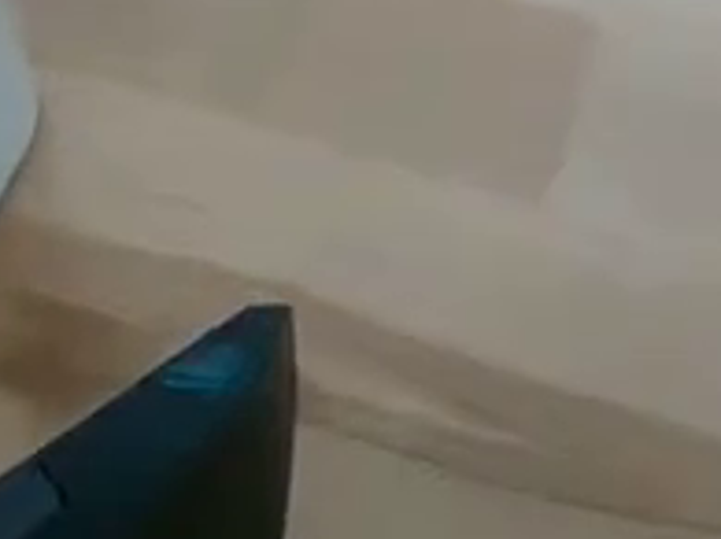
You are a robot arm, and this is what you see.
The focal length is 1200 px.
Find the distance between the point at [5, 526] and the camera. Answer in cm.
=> 6.8 centimetres, roughly.
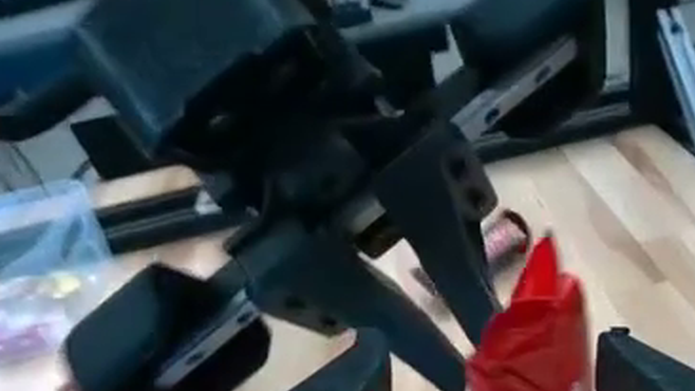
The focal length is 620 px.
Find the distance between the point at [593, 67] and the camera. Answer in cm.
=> 19.1 centimetres, roughly.
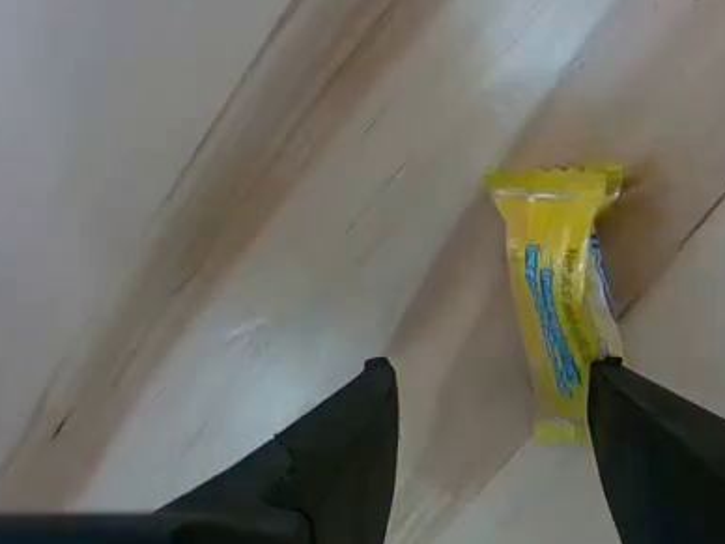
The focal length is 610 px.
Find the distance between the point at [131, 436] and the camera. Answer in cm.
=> 13.7 centimetres, roughly.
